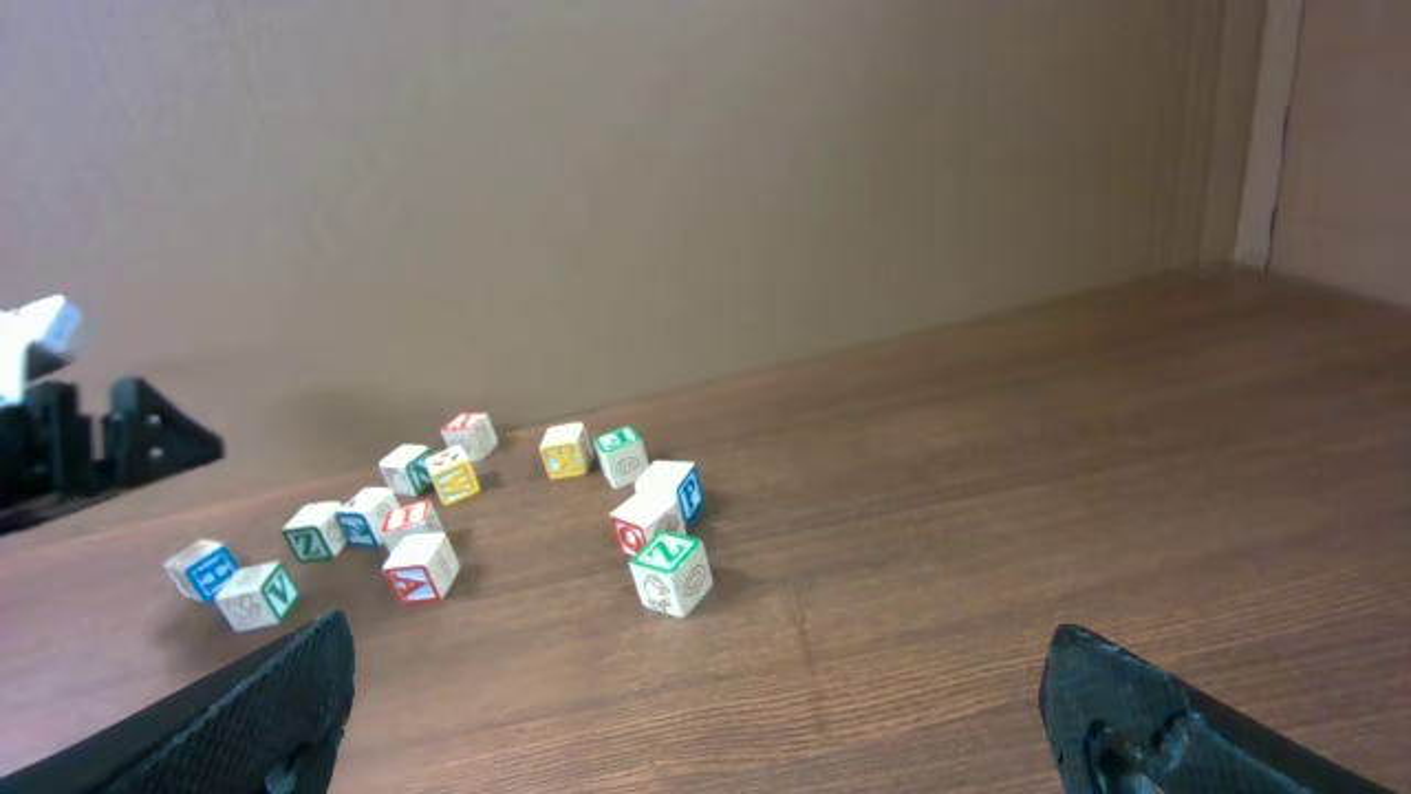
How far should the jaws open to grab the pale cube at (673, 581)? Report lengths in inches. Tell me briefly.
I'd estimate 1.8 in.
